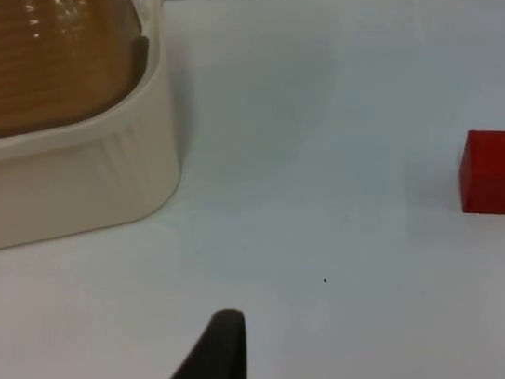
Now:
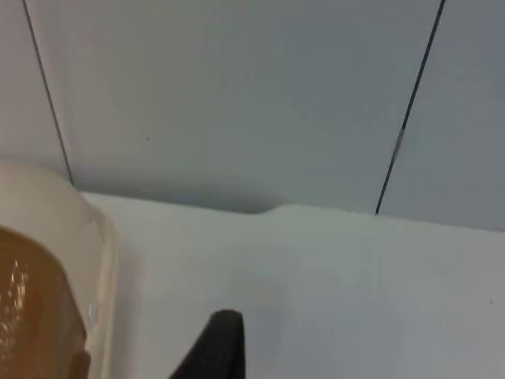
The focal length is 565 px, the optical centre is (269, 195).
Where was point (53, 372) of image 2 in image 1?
[114, 31]
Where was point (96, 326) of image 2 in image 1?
[148, 23]
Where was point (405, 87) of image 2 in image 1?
out of view
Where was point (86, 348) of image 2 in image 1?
[143, 35]
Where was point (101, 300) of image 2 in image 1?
[150, 5]
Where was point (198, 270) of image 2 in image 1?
[244, 41]
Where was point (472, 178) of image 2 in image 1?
out of view
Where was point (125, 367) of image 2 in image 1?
[189, 115]
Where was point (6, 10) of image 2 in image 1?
out of view
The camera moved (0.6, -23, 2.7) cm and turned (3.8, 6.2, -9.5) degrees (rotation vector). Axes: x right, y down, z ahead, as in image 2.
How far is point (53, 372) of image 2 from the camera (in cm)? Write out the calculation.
In image 1: (114, 31)
Lens distortion: small
Without the rotation = (114, 31) rotated by (-3.8, -6.2, 9.5) degrees = (77, 37)
Shift in y = 37 - 372 = -335 px
Pixels from centre = 37 - 195 = -158 px
Depth = (focal length × move down - pixels from centre × move ahead) / shift = (565 × (-23) - (-158) × 2.7) / (-335) = (-12995 - (-426.6)) / (-335) = -12568.4 / (-335) = 37.5 cm
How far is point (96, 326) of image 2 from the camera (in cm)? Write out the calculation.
In image 1: (148, 23)
Lens distortion: small
Without the rotation = (148, 23) rotated by (-3.8, -6.2, 9.5) degrees = (113, 36)
Shift in y = 36 - 326 = -290 px
Pixels from centre = 36 - 195 = -159 px
Depth = (focal length × move down - pixels from centre × move ahead) / shift = (565 × (-23) - (-159) × 2.7) / (-290) = (-12995 - (-429.3)) / (-290) = -12565.7 / (-290) = 43.3 cm
